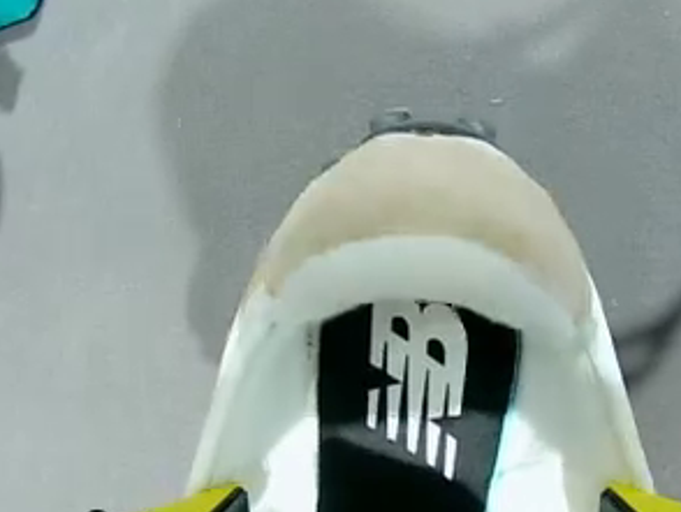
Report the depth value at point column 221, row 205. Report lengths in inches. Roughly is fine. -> 7 in.
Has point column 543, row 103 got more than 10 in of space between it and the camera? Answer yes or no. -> No.
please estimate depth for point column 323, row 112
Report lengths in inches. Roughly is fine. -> 7 in.
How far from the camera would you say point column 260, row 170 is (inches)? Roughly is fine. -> 7 in.
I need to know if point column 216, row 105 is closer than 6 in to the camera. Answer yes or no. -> No.
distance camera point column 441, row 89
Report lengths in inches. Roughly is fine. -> 7 in.
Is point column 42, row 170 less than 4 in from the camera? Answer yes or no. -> No.
